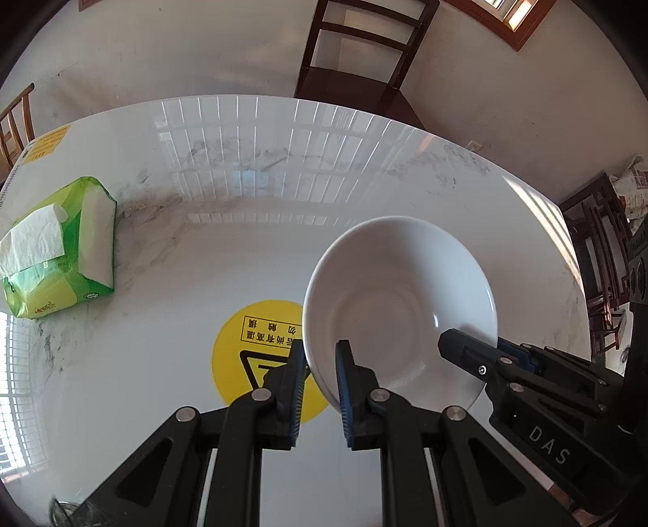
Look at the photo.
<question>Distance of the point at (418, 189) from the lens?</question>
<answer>About 26.2 centimetres from the camera.</answer>
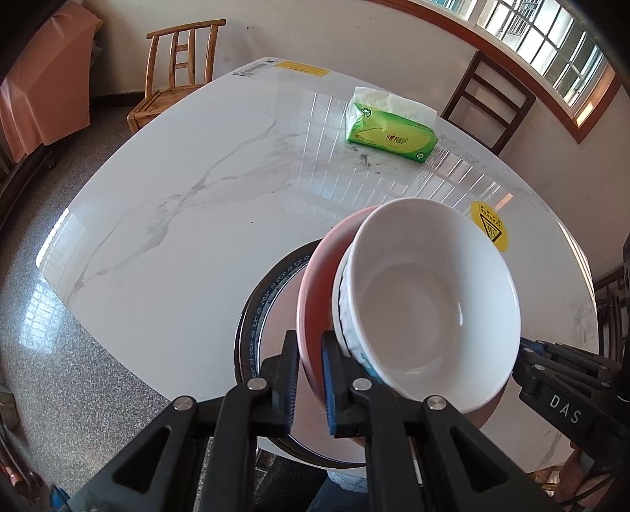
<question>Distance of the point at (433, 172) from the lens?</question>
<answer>About 33.3 centimetres from the camera.</answer>
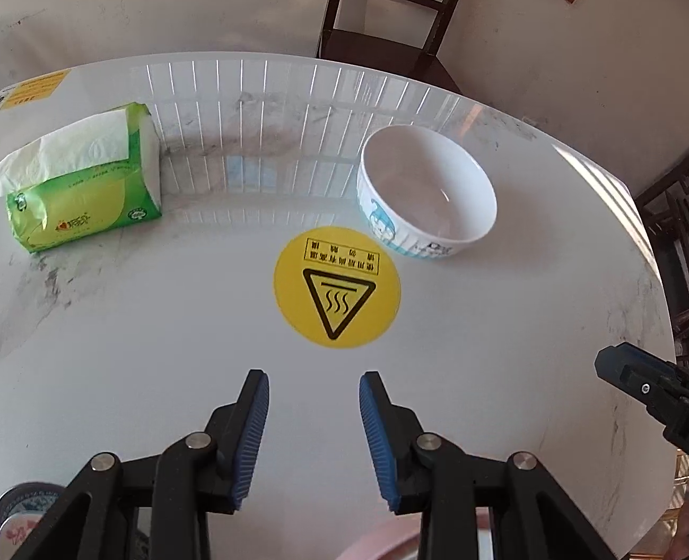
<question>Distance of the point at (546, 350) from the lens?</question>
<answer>About 27.3 centimetres from the camera.</answer>
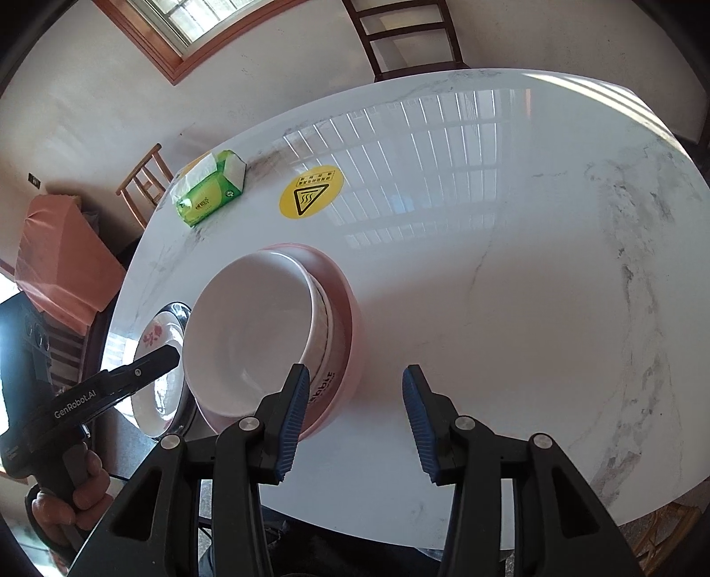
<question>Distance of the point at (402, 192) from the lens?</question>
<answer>About 28.5 centimetres from the camera.</answer>
